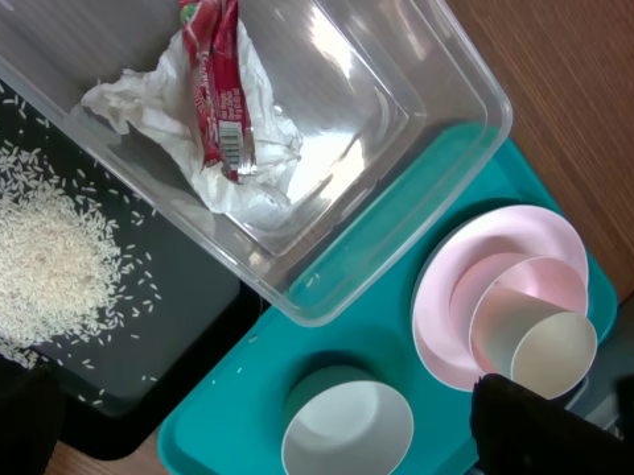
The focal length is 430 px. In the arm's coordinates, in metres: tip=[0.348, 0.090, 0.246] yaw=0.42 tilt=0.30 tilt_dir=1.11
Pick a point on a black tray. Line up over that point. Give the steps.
Black tray: pixel (105, 433)
Going straight down, the gripper lands at: (197, 207)
Offset right in the image ≈ -0.081 m
Offset up in the image ≈ -0.194 m
Image right, in the arm's axes = (cos(yaw), sin(yaw)) = (cos(0.42), sin(0.42)) = (0.913, 0.408)
Image up, in the arm's axes = (-sin(yaw), cos(yaw)) = (-0.408, 0.913)
Move = offset right × image right + offset up × image up = -0.081 × (0.913, 0.408) + (-0.194) × (-0.408, 0.913) = (0.005, -0.210) m
New position = tip + move = (0.348, 0.090) + (0.005, -0.210) = (0.353, -0.120) m
Length of the move = √(0.005² + (-0.210)²) = 0.210 m
Already lined up (within 0.02 m)? 0.210 ≥ 0.02, so no
